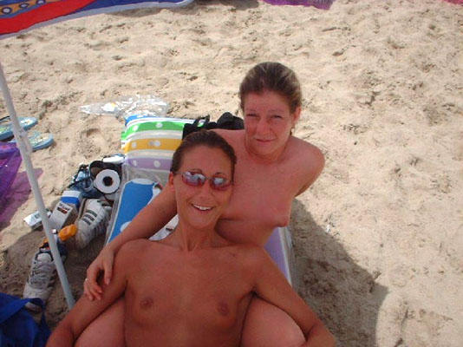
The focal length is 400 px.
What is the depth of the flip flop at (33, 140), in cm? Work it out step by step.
Edge pixels: (11, 143), (51, 133)
Physical size across the line of sight ≈ 35.8 cm
Size in pixels = √((51 - 11)² + (143 - 133)²) = 41 px
Depth = focal length × physical size / size in pixels = 400 × 35.8 / 41 = 349.3 cm
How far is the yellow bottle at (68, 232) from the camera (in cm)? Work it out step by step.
Edge pixels: (57, 238), (76, 227)
Physical size across the line of sight ≈ 14.2 cm
Size in pixels = √((76 - 57)² + (238 - 227)²) = 22 px
Depth = focal length × physical size / size in pixels = 400 × 14.2 / 22 = 258.2 cm
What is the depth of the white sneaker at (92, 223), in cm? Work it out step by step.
Edge pixels: (101, 199), (79, 248)
Physical size across the line of sight ≈ 35.9 cm
Size in pixels = √((101 - 79)² + (248 - 199)²) = 54 px
Depth = focal length × physical size / size in pixels = 400 × 35.9 / 54 = 265.9 cm
